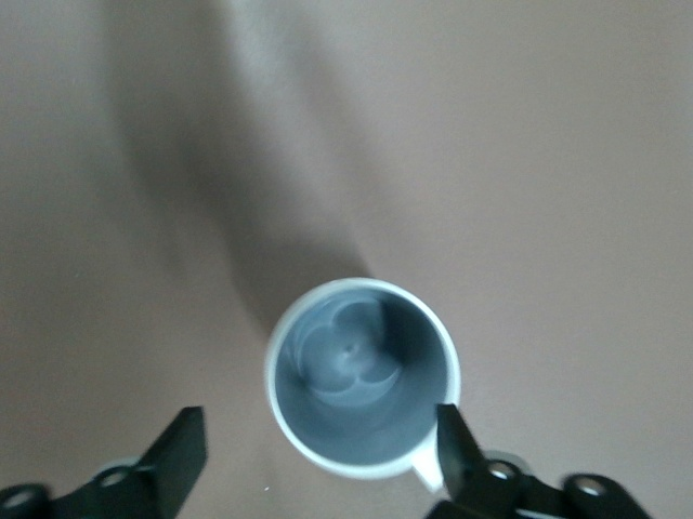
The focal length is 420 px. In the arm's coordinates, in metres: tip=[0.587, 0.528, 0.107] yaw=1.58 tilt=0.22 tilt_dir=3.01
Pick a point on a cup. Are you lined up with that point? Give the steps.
Cup: at (362, 364)
Where the gripper would land: (325, 374)
Gap right in the picture: about 0.023 m
Gap up in the picture: about 0.005 m
Picture right, in the arm's axes = (cos(yaw), sin(yaw)) = (cos(1.58), sin(1.58)) = (-0.009, 1.000)
Picture up, in the arm's axes = (-sin(yaw), cos(yaw)) = (-1.000, -0.009)
Move = gap right * picture right + gap up * picture up = 0.023 * (-0.009, 1.000) + 0.005 * (-1.000, -0.009) = (-0.005, 0.023) m
New position = tip + move = (0.587, 0.528) + (-0.005, 0.023) = (0.582, 0.551) m
Length of the move = sqrt((-0.005)^2 + 0.023^2) = 0.024 m
Lined up (within 0.02 m)? 0.024 >= 0.02, so no
